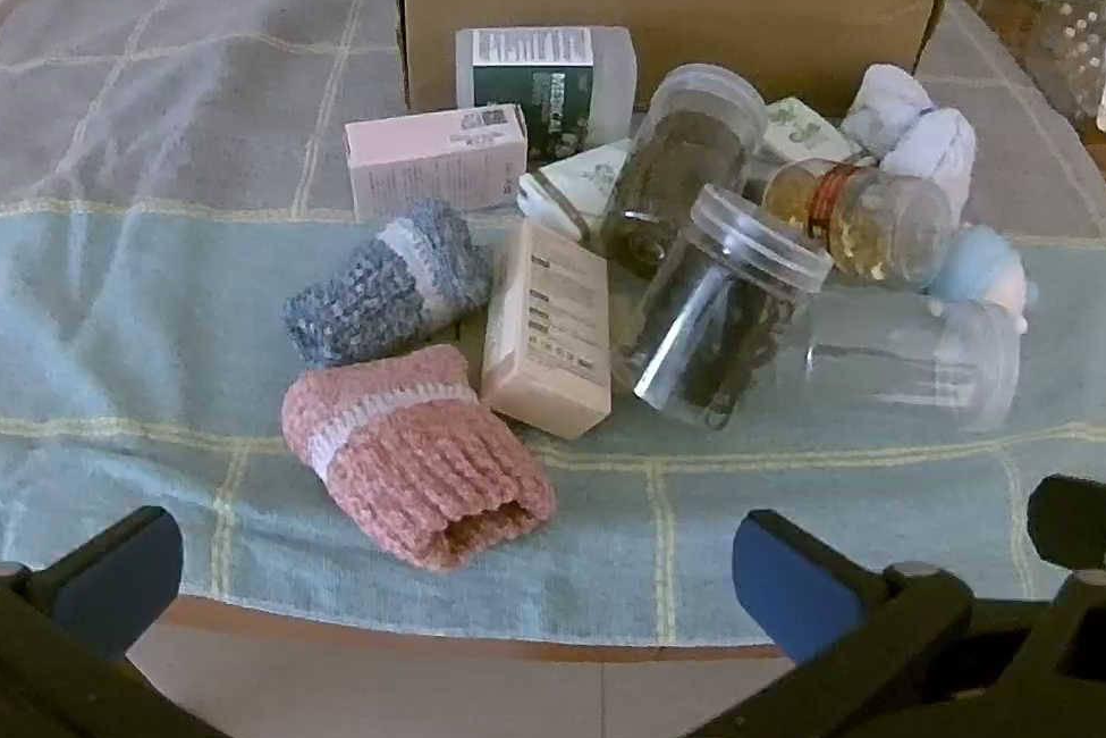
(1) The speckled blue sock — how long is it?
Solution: Probably 7.4cm.
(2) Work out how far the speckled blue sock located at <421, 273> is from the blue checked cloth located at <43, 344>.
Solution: My estimate is 17.0cm.
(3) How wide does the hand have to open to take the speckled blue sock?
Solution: Around 4.0cm across.
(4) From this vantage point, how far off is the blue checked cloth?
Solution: It's about 33.2cm away.
